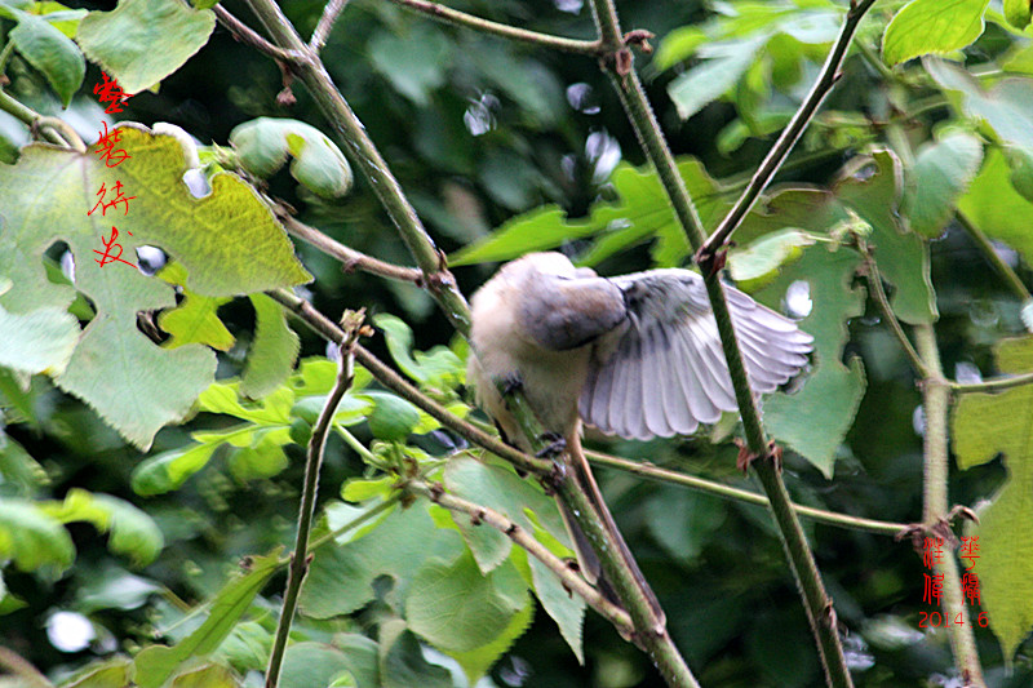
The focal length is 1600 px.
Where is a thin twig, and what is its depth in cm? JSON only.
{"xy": [940, 505], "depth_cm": 40.9}
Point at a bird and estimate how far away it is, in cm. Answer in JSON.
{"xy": [615, 360], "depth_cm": 56.1}
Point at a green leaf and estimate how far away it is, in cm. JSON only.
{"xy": [608, 222], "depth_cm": 46.6}
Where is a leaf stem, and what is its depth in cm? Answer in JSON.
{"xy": [740, 495], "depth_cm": 42.0}
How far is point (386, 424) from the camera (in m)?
0.38
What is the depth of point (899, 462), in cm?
63.3
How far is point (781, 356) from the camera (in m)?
0.50
